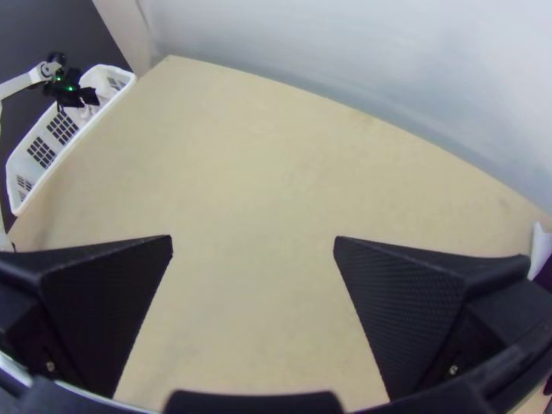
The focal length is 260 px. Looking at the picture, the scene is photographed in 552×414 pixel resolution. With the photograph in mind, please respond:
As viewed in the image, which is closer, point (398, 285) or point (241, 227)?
point (398, 285)

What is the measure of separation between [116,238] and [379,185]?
0.437 meters

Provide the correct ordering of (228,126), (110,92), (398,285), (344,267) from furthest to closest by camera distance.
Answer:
(110,92) > (228,126) > (344,267) > (398,285)

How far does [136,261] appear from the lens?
0.247 feet

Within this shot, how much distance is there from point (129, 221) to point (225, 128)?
245 millimetres

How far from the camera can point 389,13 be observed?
343mm

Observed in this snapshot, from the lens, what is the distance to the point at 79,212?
16.96 inches

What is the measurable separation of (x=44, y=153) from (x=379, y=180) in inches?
44.22

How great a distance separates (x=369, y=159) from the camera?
15.52 inches

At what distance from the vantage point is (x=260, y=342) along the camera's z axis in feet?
0.988

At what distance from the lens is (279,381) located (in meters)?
0.275

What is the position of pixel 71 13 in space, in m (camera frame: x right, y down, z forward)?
(-1.101, -1.018, 0.794)

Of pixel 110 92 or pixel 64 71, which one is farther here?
pixel 110 92

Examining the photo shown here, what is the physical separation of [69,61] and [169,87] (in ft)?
3.618

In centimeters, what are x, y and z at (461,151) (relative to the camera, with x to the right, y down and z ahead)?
(42.1, -10.9, 47.7)

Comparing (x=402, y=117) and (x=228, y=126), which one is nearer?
(x=228, y=126)

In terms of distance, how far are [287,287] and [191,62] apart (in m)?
0.608

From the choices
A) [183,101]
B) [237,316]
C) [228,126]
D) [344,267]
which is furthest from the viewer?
[183,101]

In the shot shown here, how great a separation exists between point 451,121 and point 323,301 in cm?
44.0

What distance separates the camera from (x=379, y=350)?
0.076m

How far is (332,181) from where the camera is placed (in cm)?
38.7

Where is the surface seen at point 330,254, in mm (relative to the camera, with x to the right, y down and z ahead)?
(72, 64, 341)

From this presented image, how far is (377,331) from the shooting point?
7.7 centimetres
